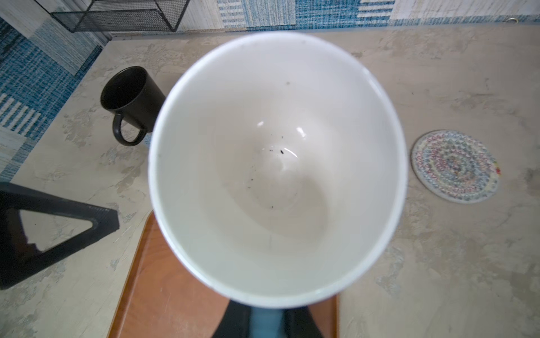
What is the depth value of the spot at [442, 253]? 24.3 cm or so.
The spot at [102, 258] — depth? About 32.6 cm from the camera.
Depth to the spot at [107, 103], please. The depth is 31.8 cm.
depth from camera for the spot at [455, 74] It's roughly 33.5 cm from the lens.
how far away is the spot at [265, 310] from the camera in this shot Somewhere near 6.5 cm.
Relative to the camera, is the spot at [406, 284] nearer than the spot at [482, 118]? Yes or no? yes
